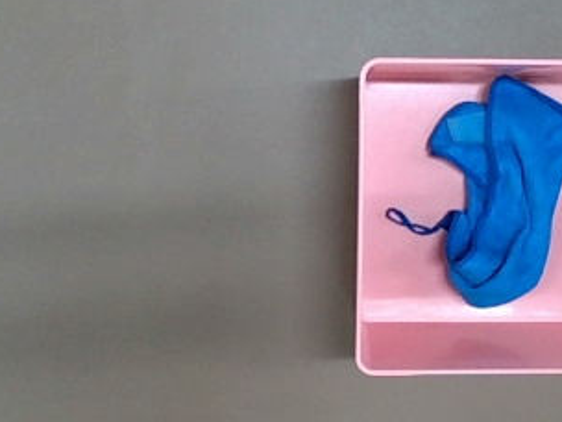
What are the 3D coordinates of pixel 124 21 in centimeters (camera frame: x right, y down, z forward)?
(-13.3, -16.2, 61.3)

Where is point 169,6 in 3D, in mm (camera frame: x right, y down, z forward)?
(-95, -174, 611)

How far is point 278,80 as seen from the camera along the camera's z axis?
619 mm

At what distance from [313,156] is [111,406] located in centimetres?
29.9

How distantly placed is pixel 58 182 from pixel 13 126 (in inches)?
2.41

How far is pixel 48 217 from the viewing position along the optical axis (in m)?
0.642

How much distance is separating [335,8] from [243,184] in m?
0.170

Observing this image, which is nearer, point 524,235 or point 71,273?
point 524,235

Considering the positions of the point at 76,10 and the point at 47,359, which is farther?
the point at 47,359

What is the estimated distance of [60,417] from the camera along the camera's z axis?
2.204 feet

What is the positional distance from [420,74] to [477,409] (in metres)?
0.313

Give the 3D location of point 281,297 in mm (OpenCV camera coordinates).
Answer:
(1, 78, 649)

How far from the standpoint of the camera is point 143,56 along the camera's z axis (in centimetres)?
61.8

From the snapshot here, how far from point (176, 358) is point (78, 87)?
0.846 feet

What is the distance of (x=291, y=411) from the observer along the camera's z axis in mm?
667

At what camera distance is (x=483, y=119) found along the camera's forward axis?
0.610 m

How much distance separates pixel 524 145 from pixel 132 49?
1.125ft

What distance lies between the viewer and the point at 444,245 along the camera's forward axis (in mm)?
640

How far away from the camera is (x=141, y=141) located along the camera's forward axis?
629mm

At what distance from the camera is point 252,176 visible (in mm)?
633
